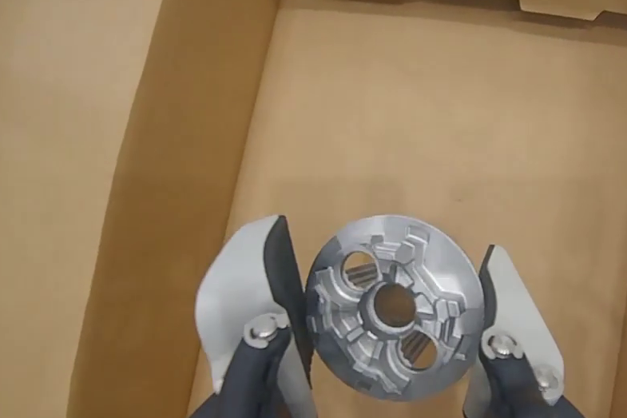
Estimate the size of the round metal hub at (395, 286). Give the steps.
Actual size ≈ 5.6 cm
Edge pixels: (395, 216), (395, 400)
Size in the image = 400 - 216 = 184 px
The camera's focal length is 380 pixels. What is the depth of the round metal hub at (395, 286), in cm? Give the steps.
Depth = focal length × actual size / size in the image = 380 × 5.6 / 184 = 11.6 cm
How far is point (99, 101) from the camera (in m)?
0.153
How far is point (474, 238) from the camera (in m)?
0.190
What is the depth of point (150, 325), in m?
0.168
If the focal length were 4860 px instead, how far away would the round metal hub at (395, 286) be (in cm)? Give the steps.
Depth = focal length × actual size / size in the image = 4860 × 5.6 / 184 = 147.9 cm
